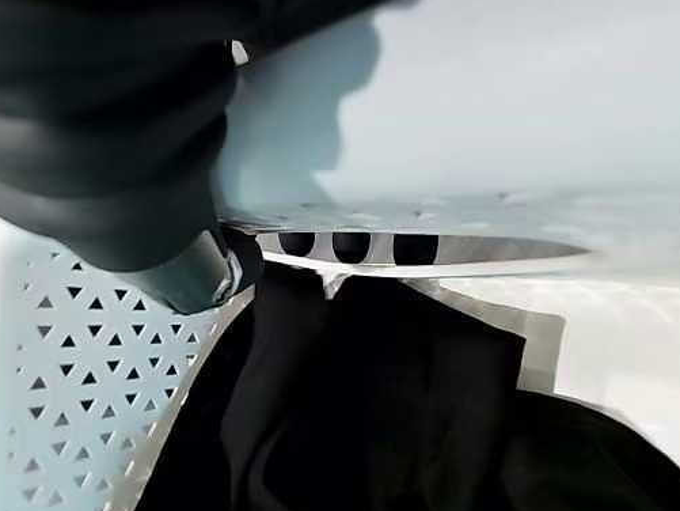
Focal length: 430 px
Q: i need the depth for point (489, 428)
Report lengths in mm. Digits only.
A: 156
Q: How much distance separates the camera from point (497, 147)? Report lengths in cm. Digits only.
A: 5.5
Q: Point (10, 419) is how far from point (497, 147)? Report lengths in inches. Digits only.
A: 7.0
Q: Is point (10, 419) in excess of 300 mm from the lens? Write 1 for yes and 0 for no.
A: 0
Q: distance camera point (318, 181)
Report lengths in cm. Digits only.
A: 7.1
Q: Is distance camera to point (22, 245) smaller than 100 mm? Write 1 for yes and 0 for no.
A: 0
